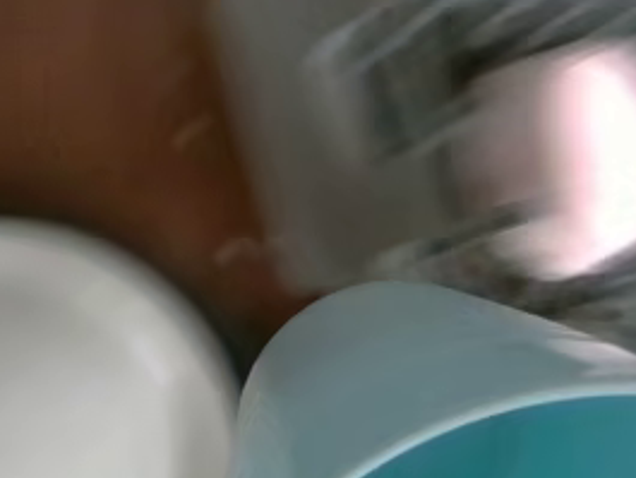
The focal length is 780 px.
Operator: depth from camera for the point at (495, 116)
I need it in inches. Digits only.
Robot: 14.9
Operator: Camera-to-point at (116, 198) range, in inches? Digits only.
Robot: 12.8
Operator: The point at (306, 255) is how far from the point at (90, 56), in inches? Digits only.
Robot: 5.2
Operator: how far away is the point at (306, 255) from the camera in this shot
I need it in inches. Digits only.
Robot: 14.4
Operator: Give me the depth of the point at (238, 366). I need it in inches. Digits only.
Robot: 12.6
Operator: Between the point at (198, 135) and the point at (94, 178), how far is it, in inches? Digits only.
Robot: 2.2
